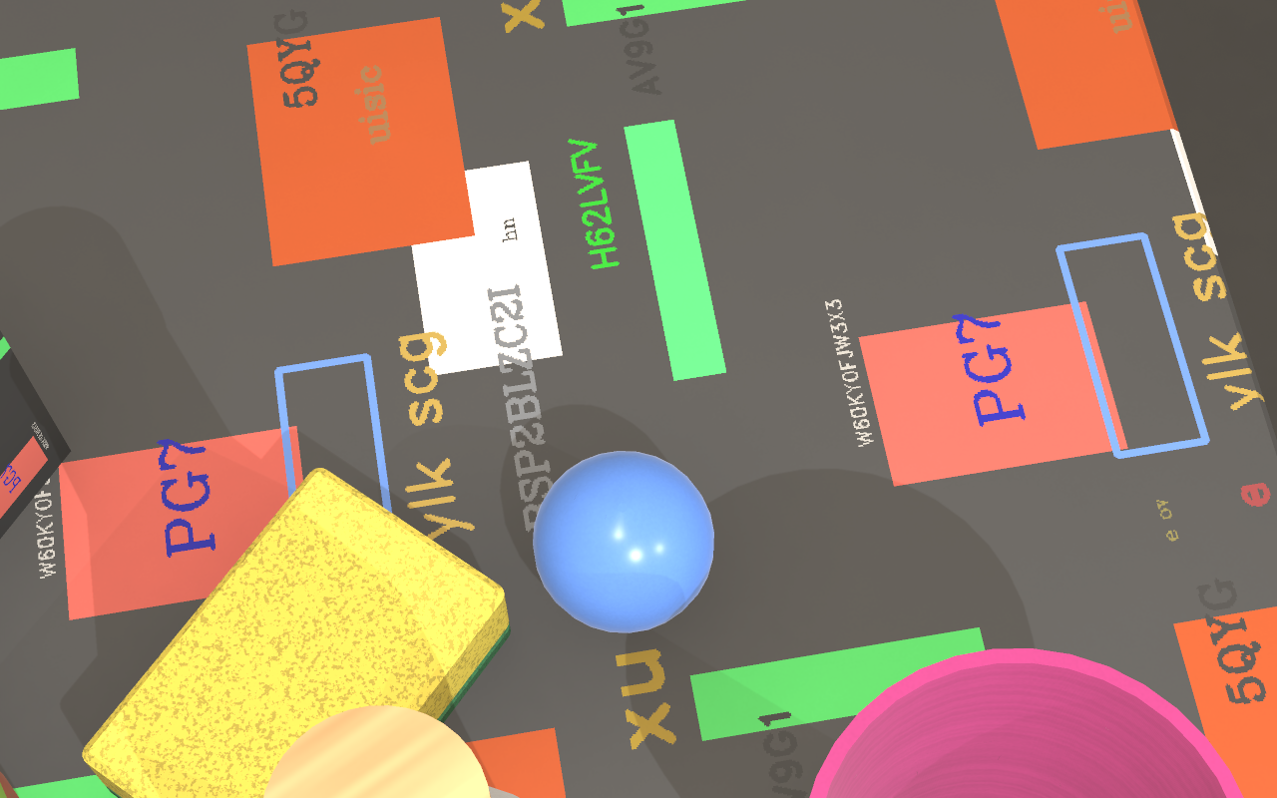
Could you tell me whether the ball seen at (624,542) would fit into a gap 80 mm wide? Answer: Yes.
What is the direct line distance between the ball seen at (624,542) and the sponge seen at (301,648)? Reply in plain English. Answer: The direct distance between the ball seen at (624,542) and the sponge seen at (301,648) works out to 77 mm.
